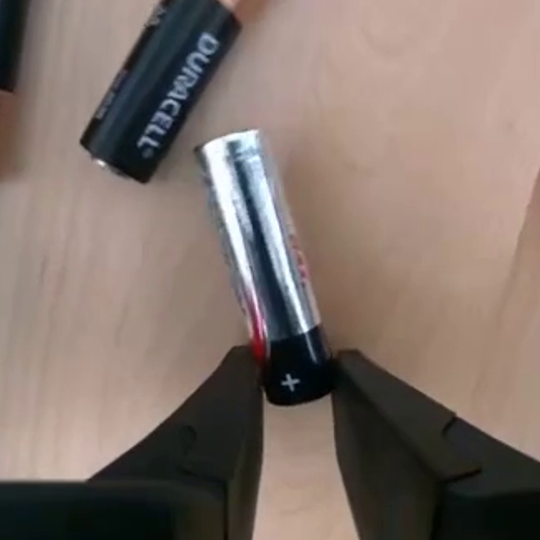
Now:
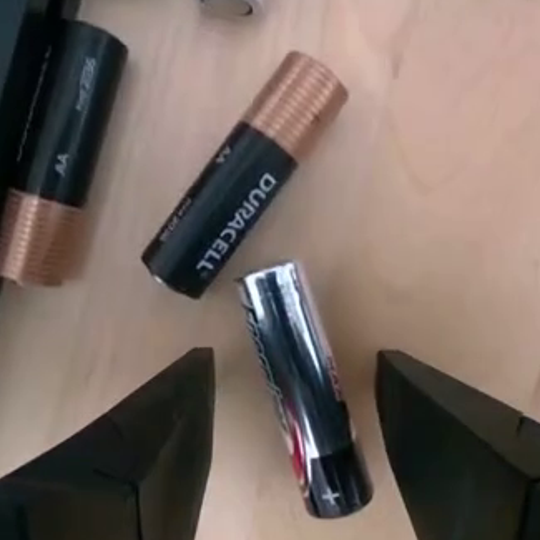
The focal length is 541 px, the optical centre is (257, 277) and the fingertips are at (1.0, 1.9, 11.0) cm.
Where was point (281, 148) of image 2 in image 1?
[221, 5]
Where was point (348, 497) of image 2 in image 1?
[307, 384]
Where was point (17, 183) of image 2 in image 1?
out of view
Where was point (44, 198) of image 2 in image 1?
out of view
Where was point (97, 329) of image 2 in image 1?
[45, 227]
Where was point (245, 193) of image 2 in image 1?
[183, 58]
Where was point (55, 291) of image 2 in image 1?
out of view
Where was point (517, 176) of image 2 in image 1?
[486, 27]
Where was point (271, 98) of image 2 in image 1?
out of view
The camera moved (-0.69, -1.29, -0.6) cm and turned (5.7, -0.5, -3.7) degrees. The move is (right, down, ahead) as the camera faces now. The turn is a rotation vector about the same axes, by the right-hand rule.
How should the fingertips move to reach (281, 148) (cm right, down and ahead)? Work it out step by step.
In image 1: (221, 5)
Lens distortion: small
With the camera's turn undone = (221, 5) rotated by (-5.7, 0.5, 3.7) degrees = (242, 68)
Shift in y = 68 - 148 = -80 px
Pixels from centre = 68 - 277 = -209 px
Depth = (focal length * move down - pixels from centre * move ahead) / shift = (541 * (-1.29) - (-209) * (-0.6)) / (-80) = (-697.89 - 125.4) / (-80) = -823.29 / (-80) = 10.3 cm
Right of the camera = (x - centre x) * depth / focal length = (281 - 257) * 10.3 / 541 = 0.5 cm
Down from the camera = (y - centre y) * depth / focal length = (148 - 277) * 10.3 / 541 = -2.5 cm
From the fingertips = (right, down, depth) - fingertips = (0.5, -2.5, 10.3) - (1.0, 1.9, 11.0) = (-0.5, -4.4, -0.7) cm
Between the fingers? no
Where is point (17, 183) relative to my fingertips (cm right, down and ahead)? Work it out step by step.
In image 1: out of view, so can't triangulate
Depth by eye: about 9.9 cm
Right of the camera = (x - centre x) * depth / focal length = (17 - 257) * 9.9 / 541 = -4.4 cm
Down from the camera = (y - centre y) * depth / focal length = (183 - 277) * 9.9 / 541 = -1.7 cm
From the fingertips = (right, down, depth) - fingertips = (-4.4, -1.7, 9.9) - (1.0, 1.9, 11.0) = (-5.4, -3.6, -1.1) cm
Between the fingers? no
